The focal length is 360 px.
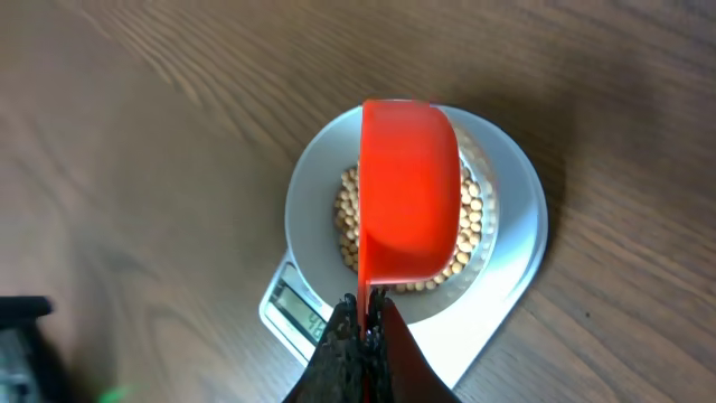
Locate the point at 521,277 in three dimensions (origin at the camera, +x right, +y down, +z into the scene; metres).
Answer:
(0.093, 0.043, 0.201)

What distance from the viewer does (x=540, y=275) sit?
0.744ft

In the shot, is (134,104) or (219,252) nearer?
(219,252)

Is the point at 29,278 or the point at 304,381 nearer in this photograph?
the point at 304,381

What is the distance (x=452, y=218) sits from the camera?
95 millimetres

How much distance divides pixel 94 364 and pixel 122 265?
0.400ft

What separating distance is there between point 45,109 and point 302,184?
56.1cm

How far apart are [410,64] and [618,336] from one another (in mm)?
227

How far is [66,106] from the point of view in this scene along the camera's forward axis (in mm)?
519

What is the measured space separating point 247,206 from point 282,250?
0.191ft

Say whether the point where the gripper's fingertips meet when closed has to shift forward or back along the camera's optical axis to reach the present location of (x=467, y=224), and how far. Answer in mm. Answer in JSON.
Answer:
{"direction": "forward", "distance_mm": 111}

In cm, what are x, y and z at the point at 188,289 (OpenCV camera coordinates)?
(-16.8, 9.1, 36.6)

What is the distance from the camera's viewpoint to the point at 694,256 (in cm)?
19.5

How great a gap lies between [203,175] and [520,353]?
323mm

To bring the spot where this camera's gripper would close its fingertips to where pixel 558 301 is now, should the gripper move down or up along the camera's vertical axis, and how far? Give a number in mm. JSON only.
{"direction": "down", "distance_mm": 28}

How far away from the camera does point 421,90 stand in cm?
27.6

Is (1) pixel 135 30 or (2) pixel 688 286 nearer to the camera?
(2) pixel 688 286

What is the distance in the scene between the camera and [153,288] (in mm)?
390

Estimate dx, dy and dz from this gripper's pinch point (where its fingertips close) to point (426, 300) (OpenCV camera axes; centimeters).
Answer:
(4.0, 2.0, 10.4)

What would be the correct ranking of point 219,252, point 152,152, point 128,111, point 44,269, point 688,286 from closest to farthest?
point 688,286 < point 219,252 < point 152,152 < point 128,111 < point 44,269

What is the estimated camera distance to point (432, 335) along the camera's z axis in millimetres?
230

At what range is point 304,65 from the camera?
330mm

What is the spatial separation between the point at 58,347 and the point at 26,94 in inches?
16.08

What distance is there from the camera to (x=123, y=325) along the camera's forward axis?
40.6 cm

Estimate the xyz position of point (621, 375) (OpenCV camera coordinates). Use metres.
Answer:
(0.151, 0.100, 0.204)

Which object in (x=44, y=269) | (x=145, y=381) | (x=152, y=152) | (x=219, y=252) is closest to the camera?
(x=219, y=252)

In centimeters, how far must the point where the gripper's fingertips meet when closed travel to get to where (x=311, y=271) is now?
12.0
